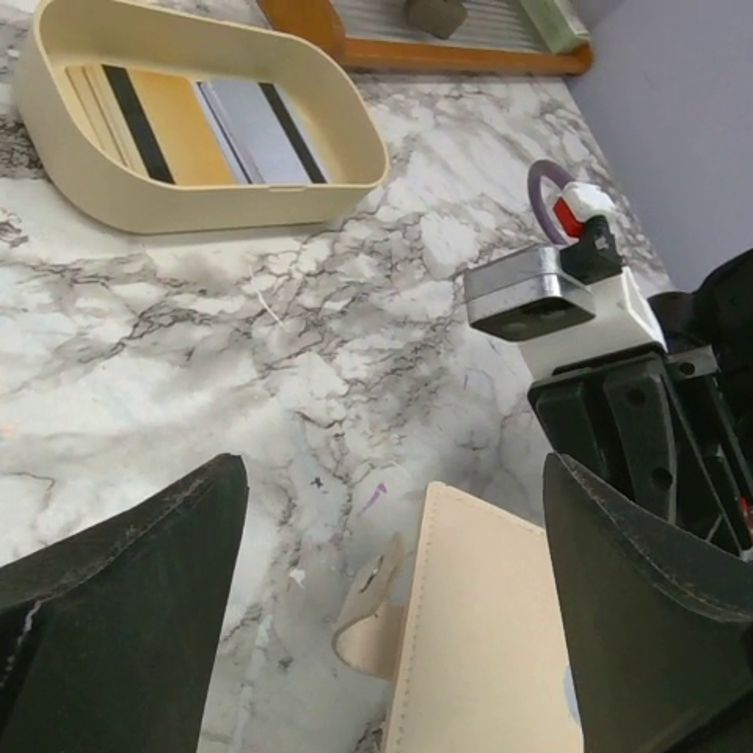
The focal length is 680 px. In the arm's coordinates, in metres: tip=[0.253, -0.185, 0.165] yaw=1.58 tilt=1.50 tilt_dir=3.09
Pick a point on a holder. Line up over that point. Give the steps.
Holder: pixel (491, 629)
Spot straight below the gripper: (127, 620)
Offset right in the image ≈ 0.064 m
Offset up in the image ≈ -0.017 m
Image right, in the arm's axes = (cos(yaw), sin(yaw)) = (cos(1.58), sin(1.58)) = (-0.009, 1.000)
Image up, in the arm's axes = (-sin(yaw), cos(yaw)) = (-1.000, -0.009)
Move = offset right × image right + offset up × image up = 0.064 × (-0.009, 1.000) + (-0.017) × (-1.000, -0.009) = (0.016, 0.064) m
New position = tip + move = (0.253, -0.185) + (0.016, 0.064) = (0.269, -0.121) m
Distance to move = √(0.016² + 0.064²) = 0.066 m
Lined up before the move (within 0.02 m)? 0.066 ≥ 0.02, so no
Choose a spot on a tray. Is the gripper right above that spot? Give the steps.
Tray: pixel (50, 93)
Spot straight below the gripper: (127, 620)
Offset right in the image ≈ -0.093 m
Offset up in the image ≈ 0.177 m
Image right, in the arm's axes = (cos(yaw), sin(yaw)) = (cos(1.58), sin(1.58)) = (-0.009, 1.000)
Image up, in the arm's axes = (-sin(yaw), cos(yaw)) = (-1.000, -0.009)
Move = offset right × image right + offset up × image up = -0.093 × (-0.009, 1.000) + 0.177 × (-1.000, -0.009) = (-0.176, -0.095) m
New position = tip + move = (0.253, -0.185) + (-0.176, -0.095) = (0.077, -0.280) m
Distance to move = √((-0.176)² + (-0.095)²) = 0.200 m
Lined up (within 0.02 m)? 0.200 ≥ 0.02, so no
